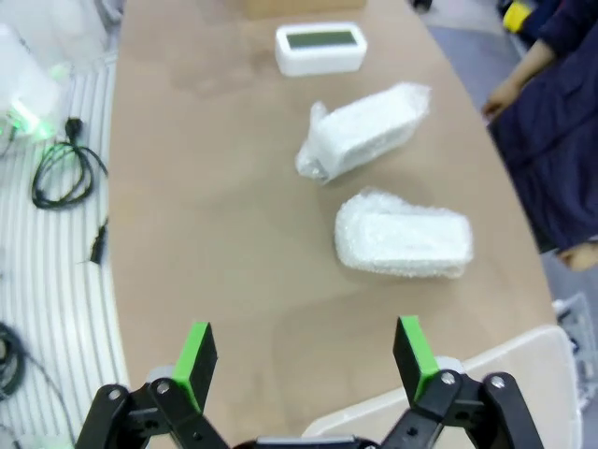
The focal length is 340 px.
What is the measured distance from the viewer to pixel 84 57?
1.487 m

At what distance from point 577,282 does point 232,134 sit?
6.434 feet

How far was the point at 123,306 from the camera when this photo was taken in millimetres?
365

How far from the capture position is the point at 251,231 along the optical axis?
1.341ft

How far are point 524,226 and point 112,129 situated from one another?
64.6 centimetres

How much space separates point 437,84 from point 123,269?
56.6cm

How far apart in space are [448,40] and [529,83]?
1.758m

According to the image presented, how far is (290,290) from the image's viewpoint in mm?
390

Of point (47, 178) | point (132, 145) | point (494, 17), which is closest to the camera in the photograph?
point (132, 145)

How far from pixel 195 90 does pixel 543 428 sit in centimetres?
68.4

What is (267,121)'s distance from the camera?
46.2 cm

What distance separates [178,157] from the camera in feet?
1.419

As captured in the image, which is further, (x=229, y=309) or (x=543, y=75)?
(x=543, y=75)

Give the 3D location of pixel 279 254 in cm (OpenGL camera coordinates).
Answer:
(-2.3, -2.8, -40.3)

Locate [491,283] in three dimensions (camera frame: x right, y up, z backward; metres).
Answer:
(0.265, -0.073, -0.414)

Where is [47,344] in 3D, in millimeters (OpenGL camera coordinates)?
(-438, -197, -450)

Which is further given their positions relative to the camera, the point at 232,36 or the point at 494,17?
the point at 494,17

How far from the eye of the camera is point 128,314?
0.362m

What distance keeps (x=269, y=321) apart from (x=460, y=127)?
1.371 feet

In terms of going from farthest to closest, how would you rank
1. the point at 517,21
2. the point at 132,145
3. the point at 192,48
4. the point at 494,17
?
the point at 494,17 > the point at 517,21 > the point at 192,48 > the point at 132,145

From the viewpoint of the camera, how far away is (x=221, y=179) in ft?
1.403

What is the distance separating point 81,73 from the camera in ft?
2.077

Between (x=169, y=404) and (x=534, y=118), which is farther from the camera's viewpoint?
(x=534, y=118)
